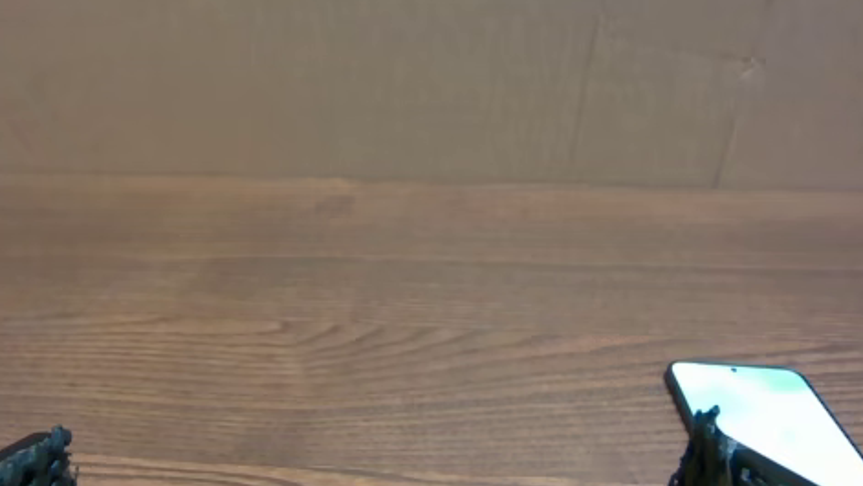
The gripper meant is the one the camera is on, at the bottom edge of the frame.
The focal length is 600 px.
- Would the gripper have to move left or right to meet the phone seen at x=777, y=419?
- Right.
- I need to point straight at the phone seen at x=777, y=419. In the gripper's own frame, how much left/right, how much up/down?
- 22.5cm to the right; 14.4cm down.
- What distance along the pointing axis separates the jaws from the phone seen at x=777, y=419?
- 17.4cm.
